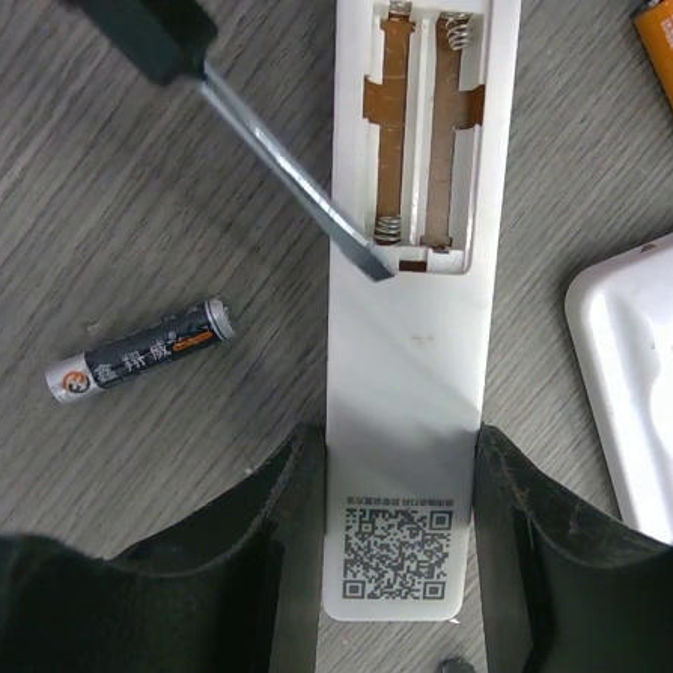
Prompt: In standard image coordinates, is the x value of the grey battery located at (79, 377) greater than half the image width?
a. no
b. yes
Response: a. no

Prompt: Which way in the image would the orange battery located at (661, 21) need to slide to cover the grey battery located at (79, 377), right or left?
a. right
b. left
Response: b. left

